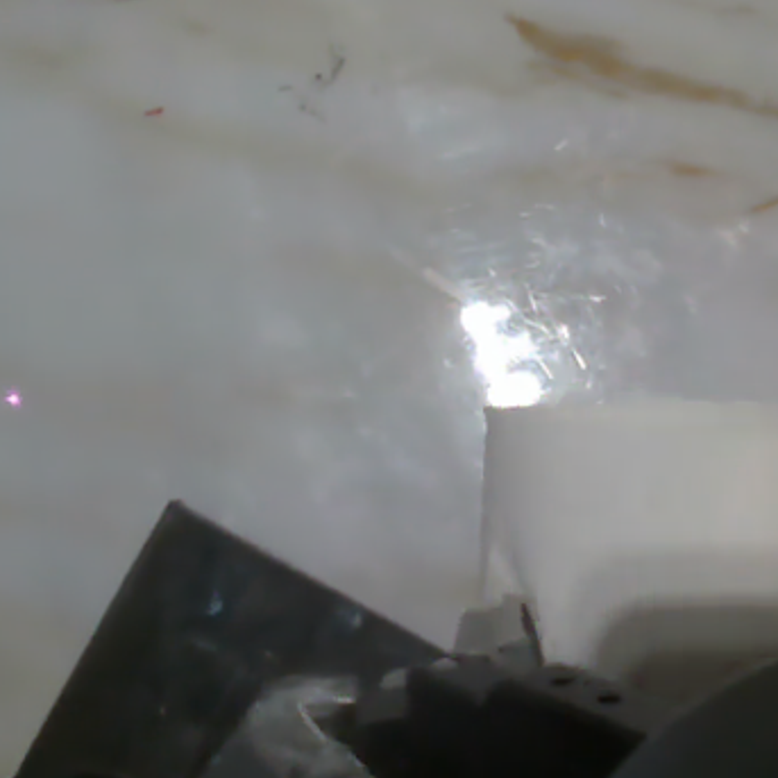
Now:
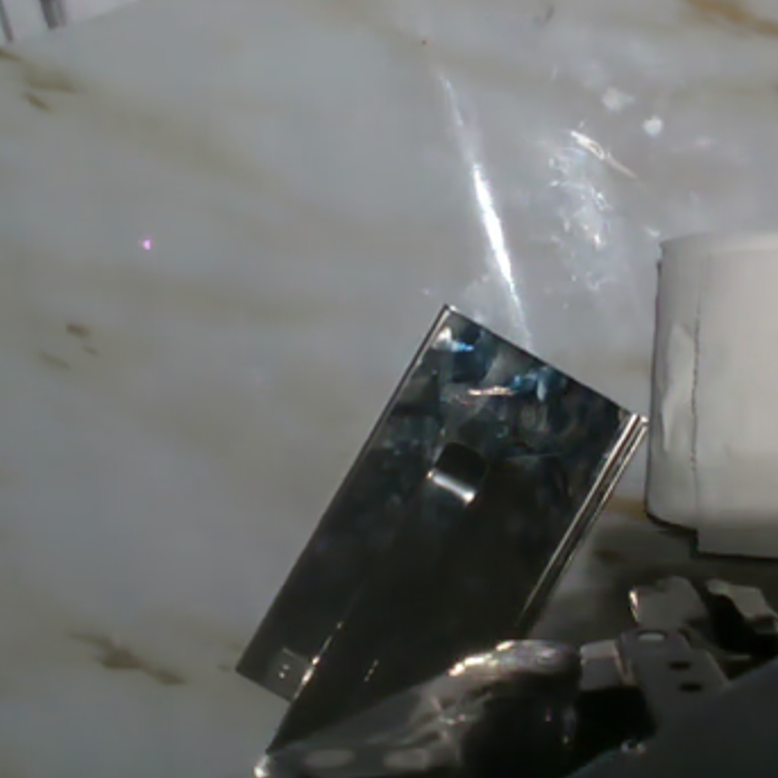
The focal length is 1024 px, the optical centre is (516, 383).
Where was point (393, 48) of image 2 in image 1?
[106, 124]
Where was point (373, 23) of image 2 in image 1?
[77, 90]
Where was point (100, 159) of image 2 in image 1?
out of view
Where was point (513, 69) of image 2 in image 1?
[283, 148]
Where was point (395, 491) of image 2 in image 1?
out of view
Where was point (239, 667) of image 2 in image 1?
out of view
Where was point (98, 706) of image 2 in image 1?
out of view
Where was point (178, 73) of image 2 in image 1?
out of view
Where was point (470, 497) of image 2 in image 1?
out of view
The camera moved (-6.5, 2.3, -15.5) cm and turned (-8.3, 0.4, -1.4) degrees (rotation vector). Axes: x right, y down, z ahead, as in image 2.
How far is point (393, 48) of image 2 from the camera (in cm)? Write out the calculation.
Match in image 1: (106, 124)
Lens distortion: small
Corrected for the turn = (106, 124) rotated by (8.3, -0.4, 1.4) degrees = (86, -53)
Shift in x = 86 − 393 = -307 px
Pixels from centre = 86 − 516 = -430 px
Depth = (focal length × move right − pixels from centre × move ahead) / shift = (1024 × (-6.5) − (-430) × (-15.5)) / (-307) = (-6656 − 6665) / (-307) = -13321 / (-307) = 43.4 cm
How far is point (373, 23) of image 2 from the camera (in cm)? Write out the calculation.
Match in image 1: (77, 90)
Lens distortion: small
Corrected for the turn = (77, 90) rotated by (8.3, -0.4, 1.4) degrees = (53, -92)
Shift in x = 53 − 373 = -320 px
Pixels from centre = 53 − 516 = -463 px
Depth = (focal length × move right − pixels from centre × move ahead) / shift = (1024 × (-6.5) − (-463) × (-15.5)) / (-320) = (-6656 − 7176.5) / (-320) = -13832.5 / (-320) = 43.2 cm
